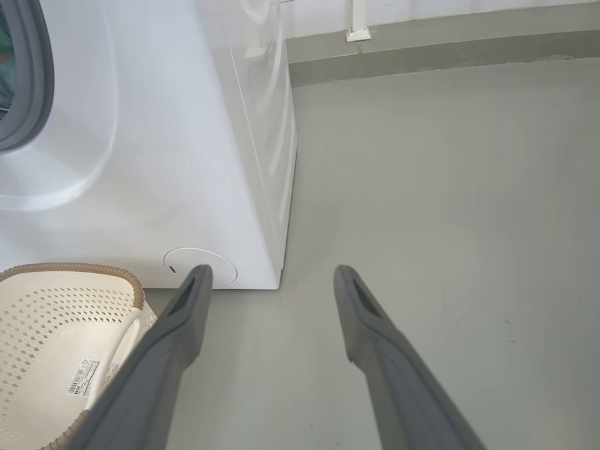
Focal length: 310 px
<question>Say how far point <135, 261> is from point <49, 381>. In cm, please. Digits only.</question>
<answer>22.4</answer>
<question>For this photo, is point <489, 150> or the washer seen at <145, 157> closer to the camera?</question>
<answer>washer seen at <145, 157></answer>
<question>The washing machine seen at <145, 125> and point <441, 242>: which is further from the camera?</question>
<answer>point <441, 242></answer>
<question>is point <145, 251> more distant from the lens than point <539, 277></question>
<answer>no</answer>
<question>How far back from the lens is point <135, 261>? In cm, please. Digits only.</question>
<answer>40.6</answer>
